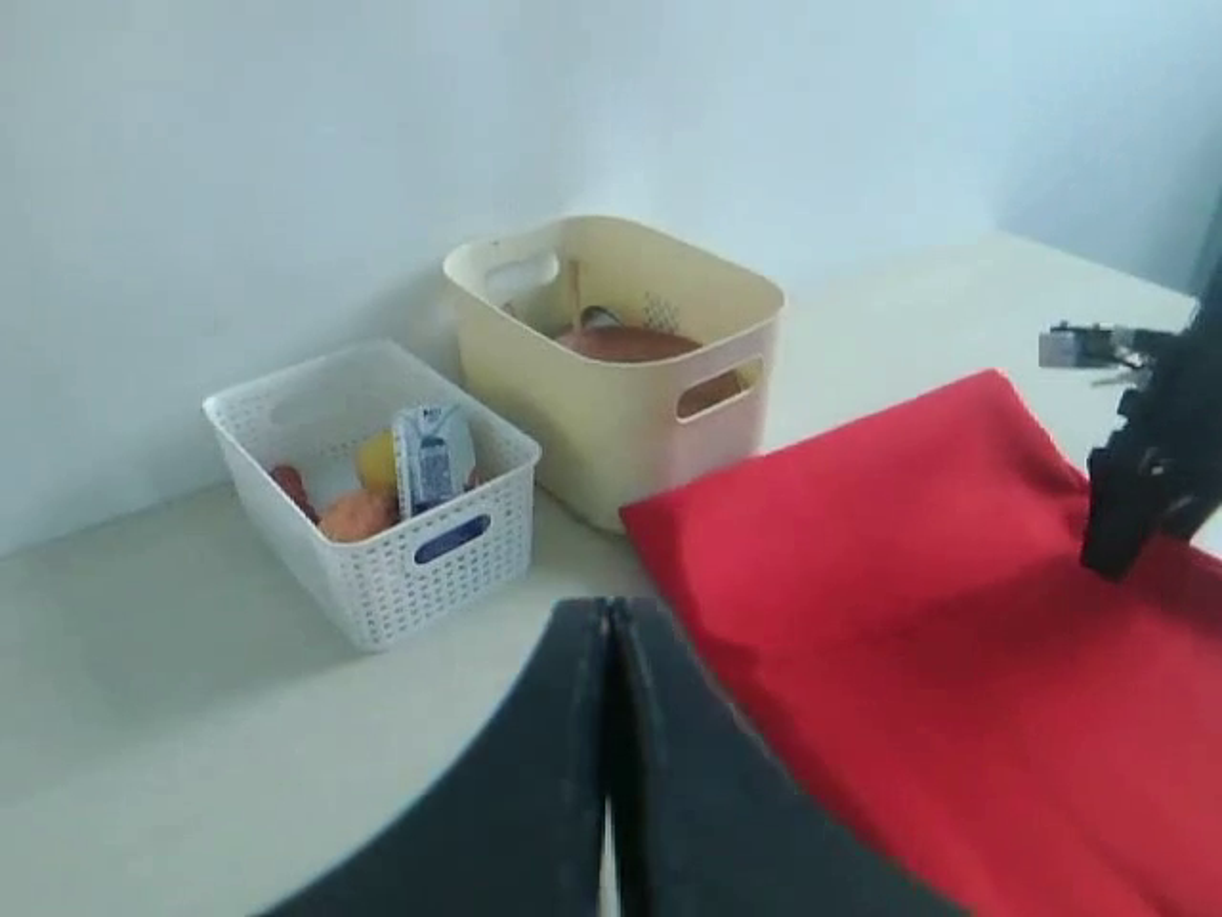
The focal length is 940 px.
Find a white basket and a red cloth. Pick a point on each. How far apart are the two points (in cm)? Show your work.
White basket: pixel (308, 415), depth ≈ 70.2 cm
Red cloth: pixel (1003, 711), depth ≈ 51.2 cm
Difference across the image ≈ 46.5 cm
Depth difference = 70.2 − 51.2 = 19.0 cm
Distance = √(difference across the image² + depth difference²) = √(46.5² + 19.0²) = 50.2 cm
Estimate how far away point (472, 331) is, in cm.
68.5
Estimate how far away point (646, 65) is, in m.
0.750
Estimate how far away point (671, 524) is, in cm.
61.9
